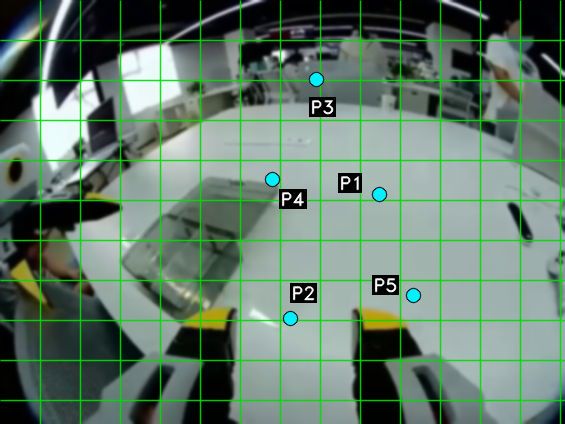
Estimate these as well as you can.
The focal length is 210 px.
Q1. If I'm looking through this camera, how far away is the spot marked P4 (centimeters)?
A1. I'd say 43.2 cm.

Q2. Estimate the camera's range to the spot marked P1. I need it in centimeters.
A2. Depth: 34.6 cm.

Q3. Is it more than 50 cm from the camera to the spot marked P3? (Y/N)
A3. Y

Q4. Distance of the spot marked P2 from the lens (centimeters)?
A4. The camera is 20.6 cm from the spot marked P2.

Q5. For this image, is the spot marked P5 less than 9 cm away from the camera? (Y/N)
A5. N

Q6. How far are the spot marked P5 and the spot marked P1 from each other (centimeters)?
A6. It's about 19.9 cm.

